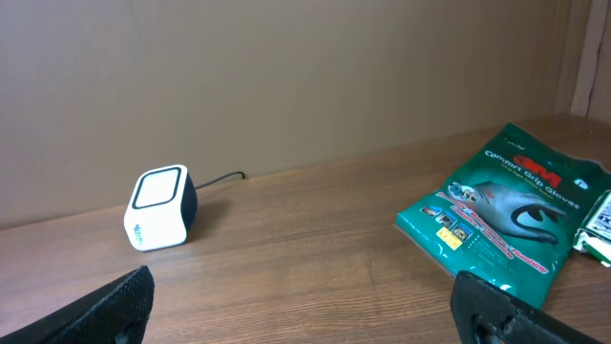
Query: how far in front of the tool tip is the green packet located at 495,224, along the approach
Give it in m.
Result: 0.194
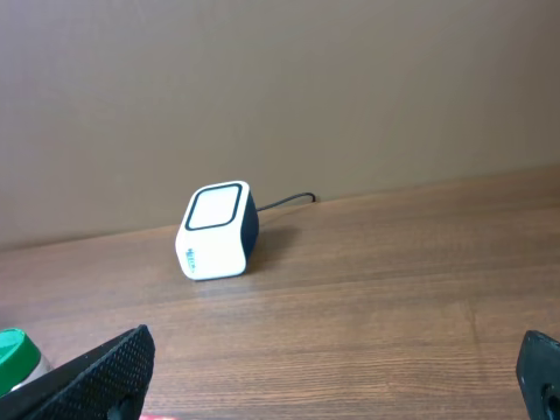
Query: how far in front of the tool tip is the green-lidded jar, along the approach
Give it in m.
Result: 0.140
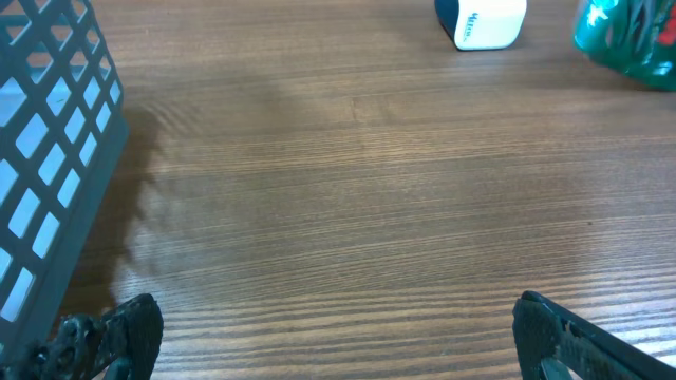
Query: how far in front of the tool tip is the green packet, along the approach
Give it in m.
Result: 0.319
